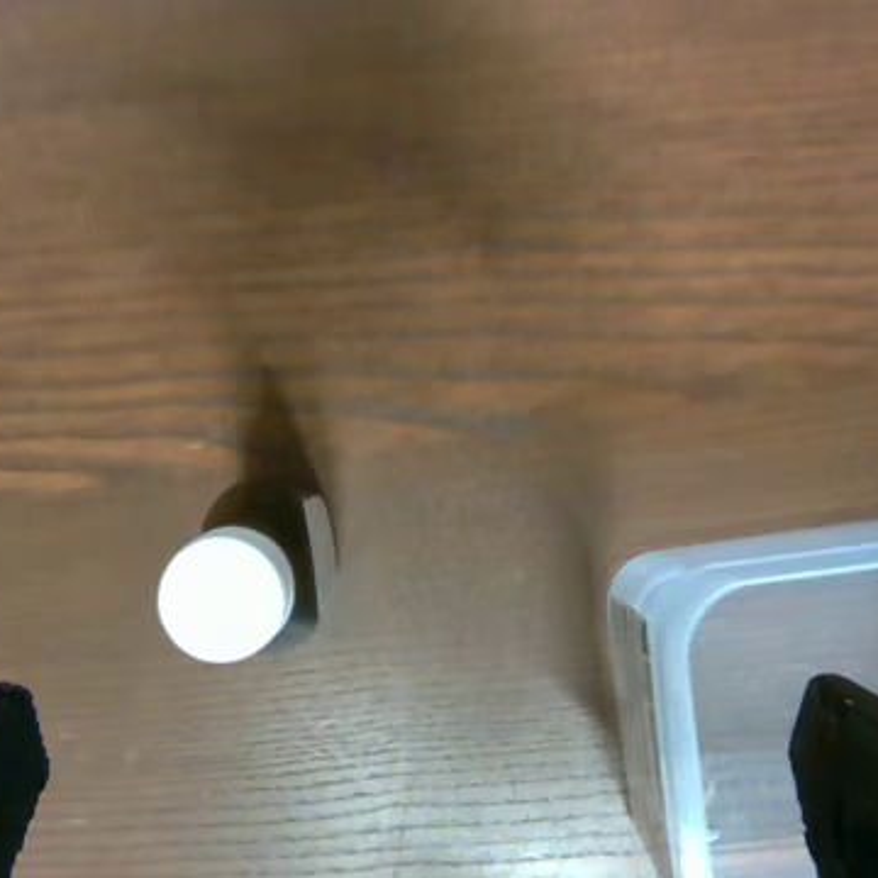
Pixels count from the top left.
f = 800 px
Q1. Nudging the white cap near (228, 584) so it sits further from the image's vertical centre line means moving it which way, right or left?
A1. left

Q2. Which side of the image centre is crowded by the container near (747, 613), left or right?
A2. right

